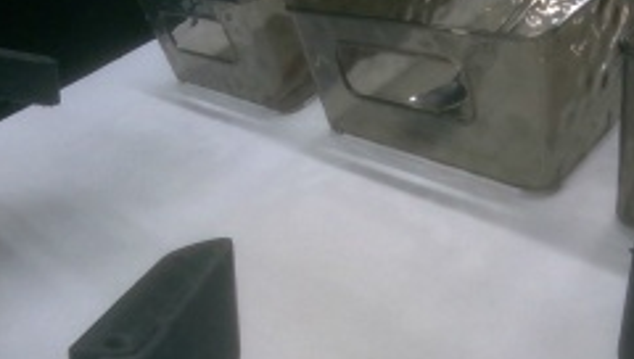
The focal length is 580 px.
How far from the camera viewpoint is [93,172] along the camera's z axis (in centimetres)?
39.4

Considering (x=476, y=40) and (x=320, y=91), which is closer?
(x=476, y=40)

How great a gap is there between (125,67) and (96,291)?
11.95 inches

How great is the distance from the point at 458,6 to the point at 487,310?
25.9cm

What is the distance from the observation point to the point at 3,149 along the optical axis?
18.44 inches

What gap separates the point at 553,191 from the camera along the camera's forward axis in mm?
252

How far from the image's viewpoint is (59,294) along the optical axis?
298 mm

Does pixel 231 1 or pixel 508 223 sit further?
pixel 231 1

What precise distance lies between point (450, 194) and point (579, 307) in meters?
0.090

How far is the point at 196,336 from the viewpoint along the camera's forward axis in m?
0.080

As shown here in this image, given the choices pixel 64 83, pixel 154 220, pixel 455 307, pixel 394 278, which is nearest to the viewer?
pixel 455 307

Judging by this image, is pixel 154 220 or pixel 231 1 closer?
pixel 154 220

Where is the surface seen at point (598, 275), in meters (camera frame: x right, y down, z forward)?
(0.107, 0.036, 0.207)

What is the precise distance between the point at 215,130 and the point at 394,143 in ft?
0.456

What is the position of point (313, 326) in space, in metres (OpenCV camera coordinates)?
(-0.001, 0.059, 0.230)

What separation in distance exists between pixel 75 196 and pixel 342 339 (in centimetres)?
22.9

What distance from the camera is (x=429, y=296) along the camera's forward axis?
0.224m

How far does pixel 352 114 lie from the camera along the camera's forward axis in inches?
12.77

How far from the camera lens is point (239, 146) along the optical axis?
1.215 feet

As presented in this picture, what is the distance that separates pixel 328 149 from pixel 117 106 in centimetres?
21.6

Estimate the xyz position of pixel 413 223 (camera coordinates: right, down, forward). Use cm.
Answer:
(4.5, 2.0, 26.2)

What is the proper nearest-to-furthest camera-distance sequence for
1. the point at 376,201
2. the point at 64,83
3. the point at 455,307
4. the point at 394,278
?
the point at 455,307 → the point at 394,278 → the point at 376,201 → the point at 64,83

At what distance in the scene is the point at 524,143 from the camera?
0.778ft
